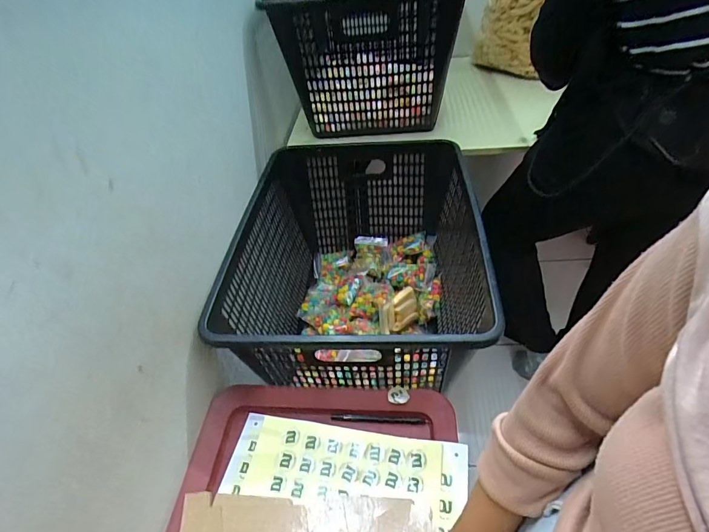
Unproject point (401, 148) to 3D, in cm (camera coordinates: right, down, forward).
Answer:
(10.5, -26.4, 89.2)

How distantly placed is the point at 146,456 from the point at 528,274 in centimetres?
104.5

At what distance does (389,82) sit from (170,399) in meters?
0.731

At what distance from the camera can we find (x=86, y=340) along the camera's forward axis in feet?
1.277

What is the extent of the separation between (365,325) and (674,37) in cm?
68.2

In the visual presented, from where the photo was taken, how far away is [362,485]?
0.525 meters

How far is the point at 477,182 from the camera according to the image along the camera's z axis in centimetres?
98.2

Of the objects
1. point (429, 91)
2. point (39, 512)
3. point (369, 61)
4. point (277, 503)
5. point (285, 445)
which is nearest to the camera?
point (39, 512)

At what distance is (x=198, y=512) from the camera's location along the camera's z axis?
0.508m

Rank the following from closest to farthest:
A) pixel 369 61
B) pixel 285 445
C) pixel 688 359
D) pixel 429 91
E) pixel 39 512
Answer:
pixel 688 359
pixel 39 512
pixel 285 445
pixel 369 61
pixel 429 91

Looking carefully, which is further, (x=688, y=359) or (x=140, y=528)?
(x=140, y=528)

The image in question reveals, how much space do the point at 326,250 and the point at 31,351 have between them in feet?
2.523

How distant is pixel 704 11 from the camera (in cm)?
47.8

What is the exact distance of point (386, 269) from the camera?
98.1cm

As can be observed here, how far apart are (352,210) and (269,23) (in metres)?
0.437

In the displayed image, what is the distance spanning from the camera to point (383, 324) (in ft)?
2.747

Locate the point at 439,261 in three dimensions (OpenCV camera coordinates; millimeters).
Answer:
(207, -11, 969)

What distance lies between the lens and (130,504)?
44.7 cm

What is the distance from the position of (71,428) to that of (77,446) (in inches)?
0.90

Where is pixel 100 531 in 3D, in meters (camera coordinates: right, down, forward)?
(-0.256, 0.268, 0.402)

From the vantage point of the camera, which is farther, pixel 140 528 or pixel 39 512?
pixel 140 528

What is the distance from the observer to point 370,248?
3.380 feet

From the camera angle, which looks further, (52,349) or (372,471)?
(372,471)
